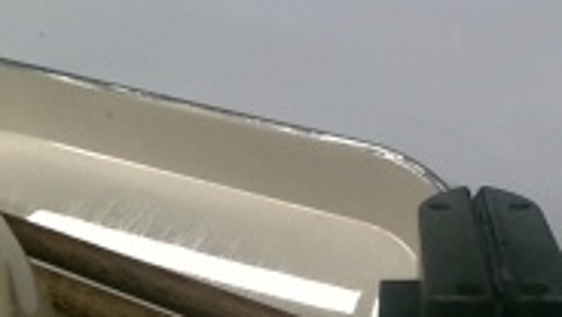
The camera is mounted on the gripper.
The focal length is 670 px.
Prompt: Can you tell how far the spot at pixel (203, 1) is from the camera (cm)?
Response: 19.9 centimetres

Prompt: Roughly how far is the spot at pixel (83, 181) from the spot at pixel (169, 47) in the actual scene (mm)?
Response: 46 millimetres

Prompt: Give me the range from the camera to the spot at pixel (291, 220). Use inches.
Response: 5.8 inches

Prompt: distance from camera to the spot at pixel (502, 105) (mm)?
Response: 157 millimetres

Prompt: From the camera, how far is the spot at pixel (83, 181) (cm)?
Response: 16.6 centimetres

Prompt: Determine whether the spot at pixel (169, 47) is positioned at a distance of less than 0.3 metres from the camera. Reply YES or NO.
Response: YES

